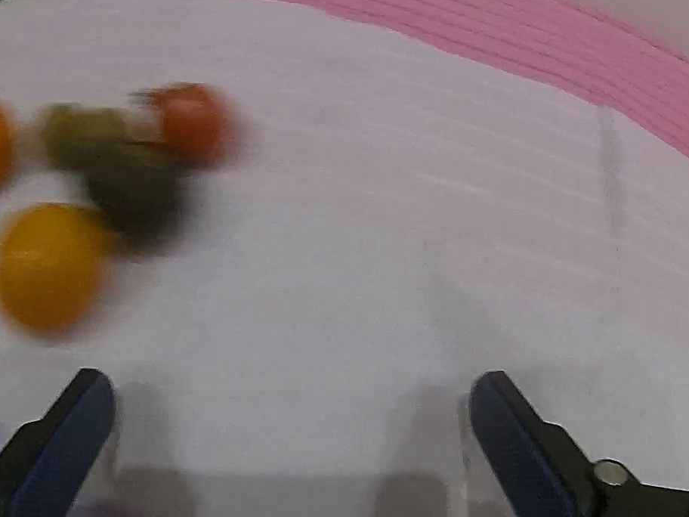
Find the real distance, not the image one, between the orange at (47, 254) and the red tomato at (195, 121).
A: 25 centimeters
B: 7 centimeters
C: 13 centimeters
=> B
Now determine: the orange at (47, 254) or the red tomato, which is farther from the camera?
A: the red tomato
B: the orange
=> A
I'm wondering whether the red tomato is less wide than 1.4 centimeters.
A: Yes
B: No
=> B
